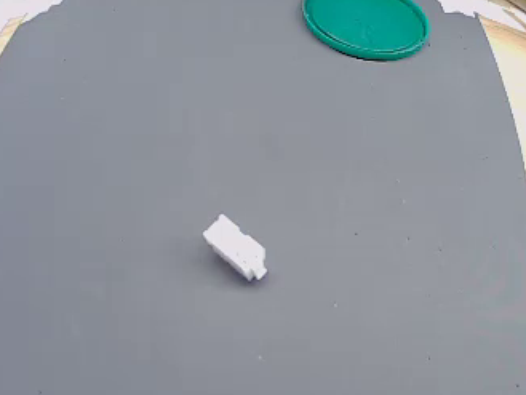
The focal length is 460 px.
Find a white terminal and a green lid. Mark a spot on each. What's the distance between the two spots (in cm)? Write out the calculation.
White terminal: at (224, 237), depth ~ 19.1 cm
Green lid: at (360, 16), depth ~ 25.3 cm
Offset in the image plane ~ 16.9 cm
Depth offset = 25.3 - 19.1 = 6.2 cm
Straight-line distance = sqrt(offset in the image plane**2 + depth offset**2) = sqrt(16.9**2 + 6.2**2) = 18.0 cm
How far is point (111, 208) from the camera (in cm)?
22.3
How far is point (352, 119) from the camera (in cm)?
23.1
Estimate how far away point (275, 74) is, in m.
0.24
